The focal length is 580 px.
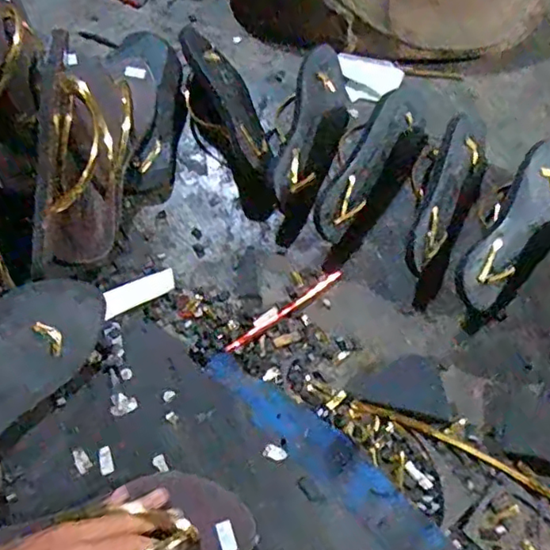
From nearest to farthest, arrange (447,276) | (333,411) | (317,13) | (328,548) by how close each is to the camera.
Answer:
(328,548) → (333,411) → (447,276) → (317,13)

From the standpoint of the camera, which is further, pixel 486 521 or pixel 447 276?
pixel 447 276

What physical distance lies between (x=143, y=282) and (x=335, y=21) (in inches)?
18.80

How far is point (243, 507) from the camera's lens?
509 mm

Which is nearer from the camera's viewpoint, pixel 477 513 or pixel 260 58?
pixel 477 513

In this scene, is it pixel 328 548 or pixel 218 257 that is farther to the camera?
pixel 218 257

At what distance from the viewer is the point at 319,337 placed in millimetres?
625

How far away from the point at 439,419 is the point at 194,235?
33.7 centimetres

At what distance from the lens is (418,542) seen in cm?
52.5

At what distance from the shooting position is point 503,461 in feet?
1.848

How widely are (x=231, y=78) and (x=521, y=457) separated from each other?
57.0cm

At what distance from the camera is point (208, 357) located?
607mm

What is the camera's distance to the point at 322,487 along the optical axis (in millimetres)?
532

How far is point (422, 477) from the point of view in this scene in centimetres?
55.4

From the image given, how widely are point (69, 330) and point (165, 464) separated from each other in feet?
0.520

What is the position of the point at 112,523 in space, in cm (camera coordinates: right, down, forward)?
(-12.6, 19.3, 45.4)

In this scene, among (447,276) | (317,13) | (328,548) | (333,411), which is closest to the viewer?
(328,548)

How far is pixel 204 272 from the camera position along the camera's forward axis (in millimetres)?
663

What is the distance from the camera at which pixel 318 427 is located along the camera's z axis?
57.3cm

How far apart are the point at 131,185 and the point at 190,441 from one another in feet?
1.002

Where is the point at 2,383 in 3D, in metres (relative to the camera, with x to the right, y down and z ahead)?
(-0.248, 0.098, 0.531)

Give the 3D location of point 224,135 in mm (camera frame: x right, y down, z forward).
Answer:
(-64, -179, 738)

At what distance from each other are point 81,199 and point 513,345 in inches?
19.42
